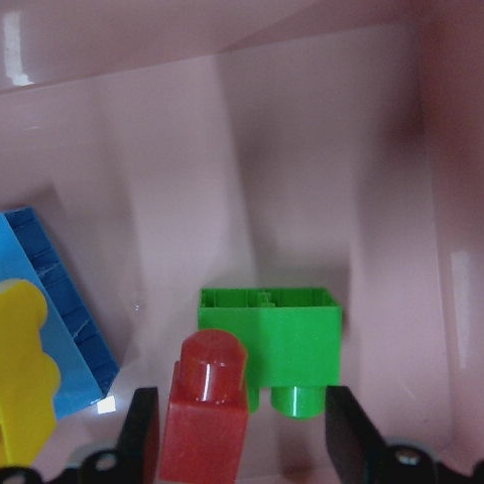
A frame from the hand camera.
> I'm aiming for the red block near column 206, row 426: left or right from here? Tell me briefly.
Left, judging by the image.
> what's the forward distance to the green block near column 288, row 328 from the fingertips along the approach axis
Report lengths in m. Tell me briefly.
Estimated 0.062 meters.
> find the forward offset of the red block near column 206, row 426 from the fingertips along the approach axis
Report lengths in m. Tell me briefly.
0.019 meters.
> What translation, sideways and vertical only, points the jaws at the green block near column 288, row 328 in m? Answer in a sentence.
Shift it 0.027 meters right and 0.010 meters up.
